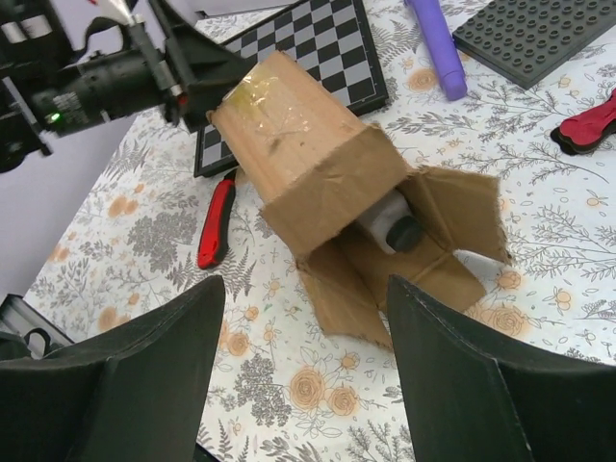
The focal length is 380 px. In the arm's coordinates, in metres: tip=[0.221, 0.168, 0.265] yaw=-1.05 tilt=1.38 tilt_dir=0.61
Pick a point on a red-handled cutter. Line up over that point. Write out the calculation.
Red-handled cutter: at (215, 235)
Where the gripper would land: (428, 371)
Error right in the picture ~ -0.252 m
Error up in the picture ~ 0.191 m
Picture right, in the arm's axes = (cos(yaw), sin(yaw)) = (cos(-1.05), sin(-1.05)) = (0.498, -0.867)
Picture up, in the arm's axes = (-sin(yaw), cos(yaw)) = (0.867, 0.498)
Move = error right * picture right + error up * picture up = -0.252 * (0.498, -0.867) + 0.191 * (0.867, 0.498) = (0.040, 0.314) m
Target = tip + move = (0.221, 0.168) + (0.040, 0.314) = (0.261, 0.482) m
Length of the move = sqrt(0.040**2 + 0.314**2) = 0.317 m
Lined up to begin with (within 0.02 m)? 0.317 >= 0.02, so no
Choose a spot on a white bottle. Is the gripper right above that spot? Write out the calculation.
White bottle: at (388, 220)
Where the gripper would land: (428, 371)
Error right in the picture ~ -0.007 m
Error up in the picture ~ 0.131 m
Picture right, in the arm's axes = (cos(yaw), sin(yaw)) = (cos(-1.05), sin(-1.05)) = (0.498, -0.867)
Picture up, in the arm's axes = (-sin(yaw), cos(yaw)) = (0.867, 0.498)
Move = error right * picture right + error up * picture up = -0.007 * (0.498, -0.867) + 0.131 * (0.867, 0.498) = (0.110, 0.071) m
Target = tip + move = (0.221, 0.168) + (0.110, 0.071) = (0.331, 0.239) m
Length of the move = sqrt(0.110**2 + 0.071**2) = 0.131 m
Lined up (within 0.02 m)? 0.131 >= 0.02, so no
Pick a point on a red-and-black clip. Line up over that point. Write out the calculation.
Red-and-black clip: at (584, 130)
Where the gripper would land: (428, 371)
Error right in the picture ~ 0.182 m
Error up in the picture ~ 0.205 m
Picture right, in the arm's axes = (cos(yaw), sin(yaw)) = (cos(-1.05), sin(-1.05)) = (0.498, -0.867)
Picture up, in the arm's axes = (-sin(yaw), cos(yaw)) = (0.867, 0.498)
Move = error right * picture right + error up * picture up = 0.182 * (0.498, -0.867) + 0.205 * (0.867, 0.498) = (0.268, -0.056) m
Target = tip + move = (0.221, 0.168) + (0.268, -0.056) = (0.489, 0.112) m
Length of the move = sqrt(0.268**2 + (-0.056)**2) = 0.274 m
Lined up to begin with (within 0.02 m)? 0.274 >= 0.02, so no
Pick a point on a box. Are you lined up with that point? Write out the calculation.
Box: at (320, 166)
Where the gripper would land: (428, 371)
Error right in the picture ~ -0.025 m
Error up in the picture ~ 0.121 m
Picture right, in the arm's axes = (cos(yaw), sin(yaw)) = (cos(-1.05), sin(-1.05)) = (0.498, -0.867)
Picture up, in the arm's axes = (-sin(yaw), cos(yaw)) = (0.867, 0.498)
Move = error right * picture right + error up * picture up = -0.025 * (0.498, -0.867) + 0.121 * (0.867, 0.498) = (0.092, 0.082) m
Target = tip + move = (0.221, 0.168) + (0.092, 0.082) = (0.313, 0.250) m
Length of the move = sqrt(0.092**2 + 0.082**2) = 0.123 m
Lined up (within 0.02 m)? 0.123 >= 0.02, so no
